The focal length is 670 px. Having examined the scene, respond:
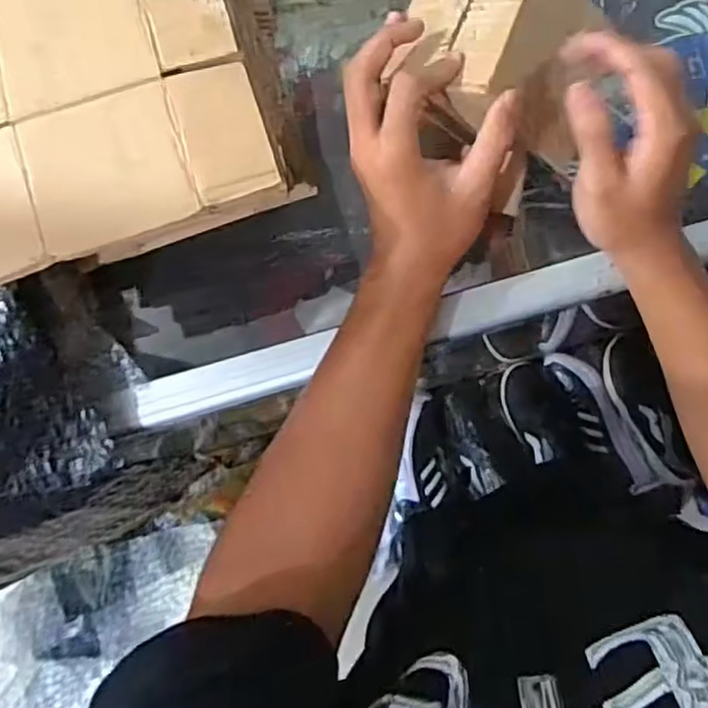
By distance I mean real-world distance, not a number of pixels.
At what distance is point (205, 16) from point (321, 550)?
0.30 m

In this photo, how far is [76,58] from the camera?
14.28 inches

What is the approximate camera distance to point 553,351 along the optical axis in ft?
3.84

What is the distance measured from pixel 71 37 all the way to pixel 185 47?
0.205ft

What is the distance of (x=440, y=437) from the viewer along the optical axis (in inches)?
47.19

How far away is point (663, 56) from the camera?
1.147ft

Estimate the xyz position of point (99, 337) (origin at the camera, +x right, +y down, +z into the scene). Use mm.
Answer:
(-164, -18, 491)

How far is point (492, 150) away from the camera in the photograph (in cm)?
37.2

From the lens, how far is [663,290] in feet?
1.28

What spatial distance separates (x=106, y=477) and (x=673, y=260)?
38.3 centimetres

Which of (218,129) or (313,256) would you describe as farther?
(313,256)

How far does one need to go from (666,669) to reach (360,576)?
0.19m

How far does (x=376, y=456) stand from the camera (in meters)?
0.42

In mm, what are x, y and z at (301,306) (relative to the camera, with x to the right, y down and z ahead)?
(-43, -49, 641)

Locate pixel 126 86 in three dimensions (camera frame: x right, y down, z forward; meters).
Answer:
(-0.118, -0.143, 0.357)

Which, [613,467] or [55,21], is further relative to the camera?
[613,467]

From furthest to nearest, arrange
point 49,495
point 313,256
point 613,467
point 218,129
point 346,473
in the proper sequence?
point 613,467 > point 313,256 > point 49,495 > point 346,473 > point 218,129

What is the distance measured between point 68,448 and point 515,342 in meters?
0.85

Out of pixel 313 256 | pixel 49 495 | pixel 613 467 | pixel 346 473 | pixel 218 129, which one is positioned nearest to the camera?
pixel 218 129

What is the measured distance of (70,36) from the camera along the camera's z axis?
1.197 ft

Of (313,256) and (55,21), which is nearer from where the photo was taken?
(55,21)

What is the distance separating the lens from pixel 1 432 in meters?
0.46

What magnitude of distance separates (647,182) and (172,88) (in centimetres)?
26.7
